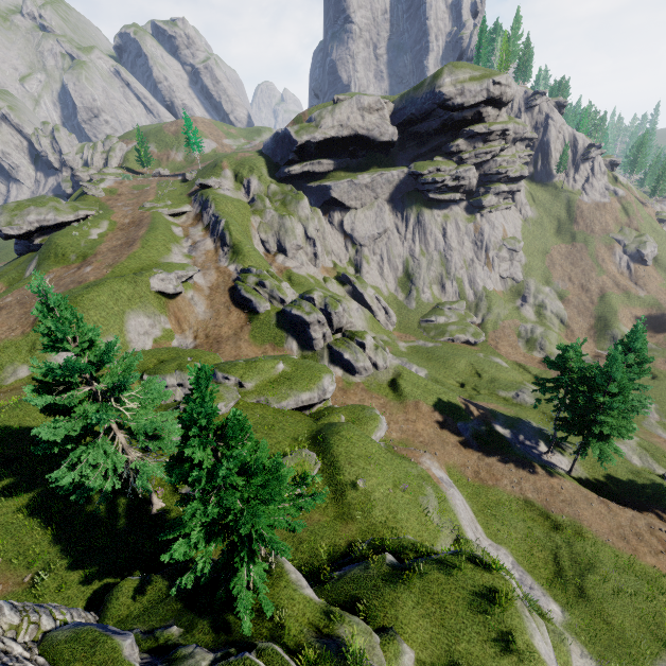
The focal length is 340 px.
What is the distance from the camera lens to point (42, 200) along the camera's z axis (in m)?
54.3

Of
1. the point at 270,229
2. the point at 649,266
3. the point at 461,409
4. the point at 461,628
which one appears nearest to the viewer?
the point at 461,628

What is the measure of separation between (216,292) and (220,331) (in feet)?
21.2

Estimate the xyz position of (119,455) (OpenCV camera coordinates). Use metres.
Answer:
(-9.88, 5.66, 15.59)

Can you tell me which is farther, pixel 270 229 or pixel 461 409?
pixel 270 229

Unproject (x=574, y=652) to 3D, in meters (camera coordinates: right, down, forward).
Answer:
(12.02, 15.95, 16.90)

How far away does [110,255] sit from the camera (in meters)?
44.0

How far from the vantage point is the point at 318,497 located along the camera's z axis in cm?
1177

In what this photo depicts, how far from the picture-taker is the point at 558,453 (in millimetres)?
34293

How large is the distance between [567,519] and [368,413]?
1834 centimetres

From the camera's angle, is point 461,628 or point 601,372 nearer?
point 461,628

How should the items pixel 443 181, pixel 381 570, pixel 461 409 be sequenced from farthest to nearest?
pixel 443 181 → pixel 461 409 → pixel 381 570

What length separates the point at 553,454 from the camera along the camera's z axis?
33976 millimetres

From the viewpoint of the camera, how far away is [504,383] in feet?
161

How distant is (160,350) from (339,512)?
71.1 ft

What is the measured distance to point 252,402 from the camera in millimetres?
24960

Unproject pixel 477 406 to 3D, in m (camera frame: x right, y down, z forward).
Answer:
(15.82, 8.07, 37.18)

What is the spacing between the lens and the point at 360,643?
33.7 ft

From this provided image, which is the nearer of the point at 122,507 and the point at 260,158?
the point at 122,507

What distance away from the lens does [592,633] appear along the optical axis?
61.7 ft

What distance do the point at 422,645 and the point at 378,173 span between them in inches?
2700

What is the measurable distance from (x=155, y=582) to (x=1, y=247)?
93.0 metres

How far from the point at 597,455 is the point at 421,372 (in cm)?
2258
